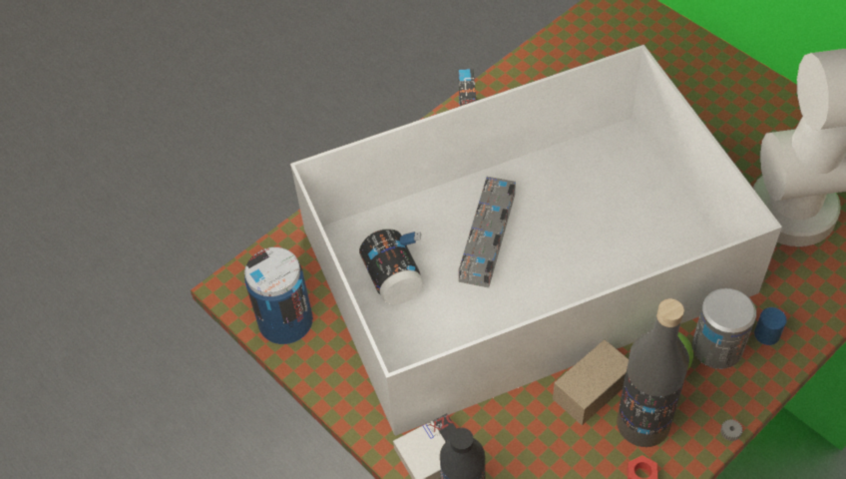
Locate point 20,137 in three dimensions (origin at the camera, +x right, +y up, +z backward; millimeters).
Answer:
(-1149, 292, -3257)

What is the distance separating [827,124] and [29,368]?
203.3cm

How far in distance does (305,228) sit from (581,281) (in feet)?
1.461

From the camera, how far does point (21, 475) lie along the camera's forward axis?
8.647 feet

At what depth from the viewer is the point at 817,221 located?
178.1cm

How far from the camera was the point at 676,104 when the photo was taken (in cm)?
178.4

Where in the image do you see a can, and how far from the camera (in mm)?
(723,328), 1589 mm

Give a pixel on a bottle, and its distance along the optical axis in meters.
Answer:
(462, 456), 1.451 meters

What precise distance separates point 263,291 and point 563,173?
1.870 feet

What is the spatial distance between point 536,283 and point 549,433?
0.835ft

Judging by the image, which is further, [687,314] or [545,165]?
[545,165]

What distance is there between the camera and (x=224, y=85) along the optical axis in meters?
3.342

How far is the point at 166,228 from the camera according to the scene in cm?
304.1

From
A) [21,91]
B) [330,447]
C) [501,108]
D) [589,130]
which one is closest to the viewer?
[501,108]

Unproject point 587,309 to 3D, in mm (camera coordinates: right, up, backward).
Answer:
(226, -97, -1572)

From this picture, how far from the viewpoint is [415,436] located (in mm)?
1603

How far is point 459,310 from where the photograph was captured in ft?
5.742

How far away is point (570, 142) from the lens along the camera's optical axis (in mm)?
1940

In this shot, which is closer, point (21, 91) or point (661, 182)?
point (661, 182)
